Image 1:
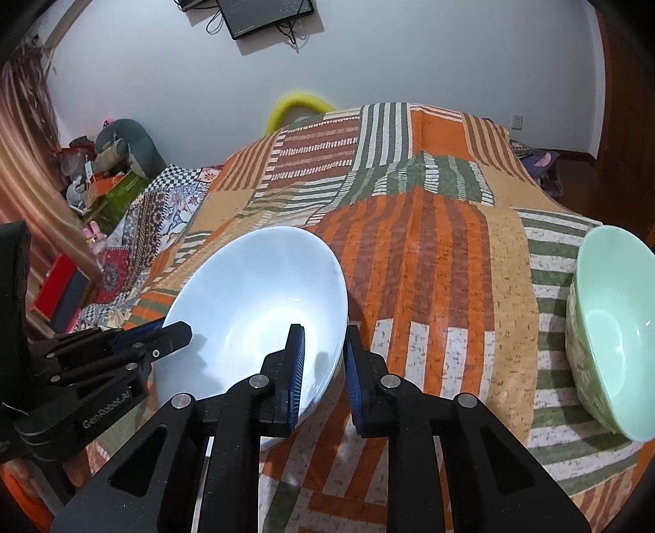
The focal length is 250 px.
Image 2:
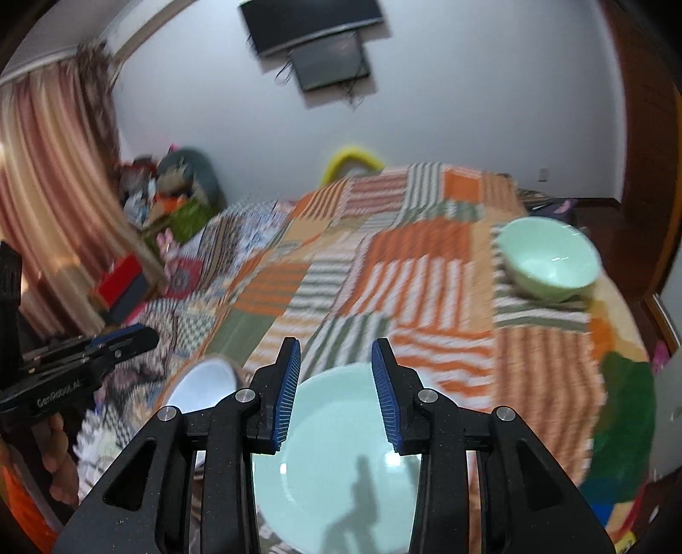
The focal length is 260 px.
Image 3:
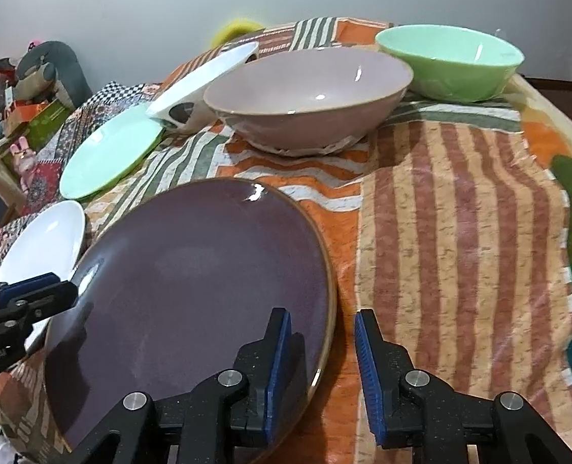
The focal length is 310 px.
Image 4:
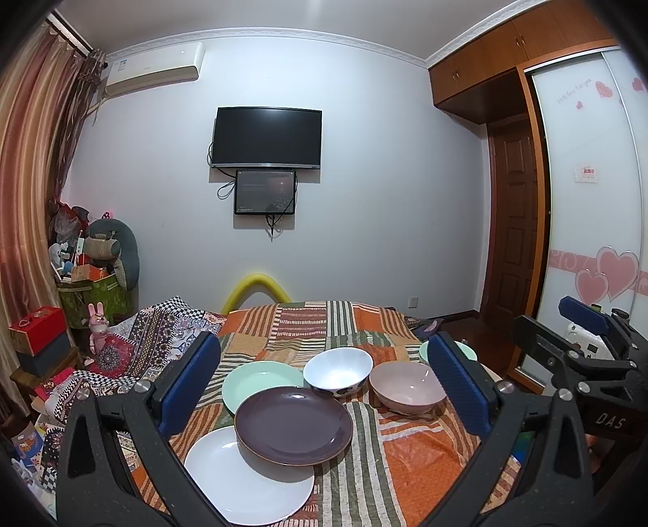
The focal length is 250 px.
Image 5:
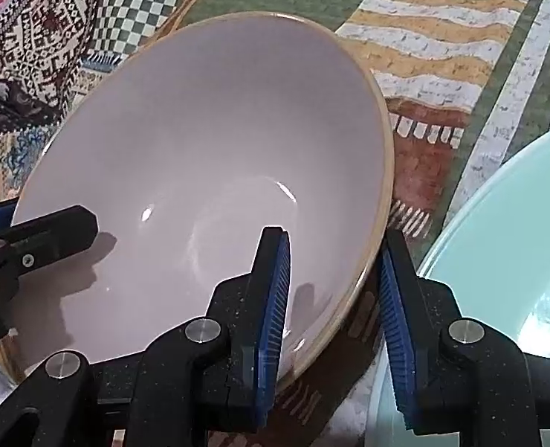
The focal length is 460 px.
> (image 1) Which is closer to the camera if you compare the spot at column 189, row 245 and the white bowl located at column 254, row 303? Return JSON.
{"value": "white bowl located at column 254, row 303"}
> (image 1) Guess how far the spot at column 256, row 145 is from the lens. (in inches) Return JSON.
{"value_in": 22.4}
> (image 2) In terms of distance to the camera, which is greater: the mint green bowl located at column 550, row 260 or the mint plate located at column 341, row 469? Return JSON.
{"value": "mint green bowl"}
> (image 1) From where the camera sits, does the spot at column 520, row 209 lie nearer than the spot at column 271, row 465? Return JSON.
{"value": false}
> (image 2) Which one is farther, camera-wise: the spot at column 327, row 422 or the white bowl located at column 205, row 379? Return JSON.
{"value": "white bowl located at column 205, row 379"}
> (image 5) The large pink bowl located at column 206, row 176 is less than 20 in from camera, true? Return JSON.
{"value": true}
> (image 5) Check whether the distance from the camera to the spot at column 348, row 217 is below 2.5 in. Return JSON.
{"value": false}
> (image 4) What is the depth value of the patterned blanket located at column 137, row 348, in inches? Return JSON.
{"value_in": 27.6}
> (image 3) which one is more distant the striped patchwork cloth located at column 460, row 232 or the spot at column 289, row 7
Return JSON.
{"value": "spot at column 289, row 7"}
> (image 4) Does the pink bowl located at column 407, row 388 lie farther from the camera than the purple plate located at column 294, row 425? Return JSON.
{"value": true}
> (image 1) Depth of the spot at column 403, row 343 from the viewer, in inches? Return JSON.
{"value_in": 5.4}
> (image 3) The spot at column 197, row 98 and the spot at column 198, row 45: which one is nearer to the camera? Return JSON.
{"value": "spot at column 197, row 98"}
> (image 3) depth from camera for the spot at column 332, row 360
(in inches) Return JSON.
{"value_in": 4.8}
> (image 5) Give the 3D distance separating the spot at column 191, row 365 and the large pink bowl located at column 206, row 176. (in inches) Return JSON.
{"value_in": 4.9}
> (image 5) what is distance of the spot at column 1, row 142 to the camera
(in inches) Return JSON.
{"value_in": 19.0}
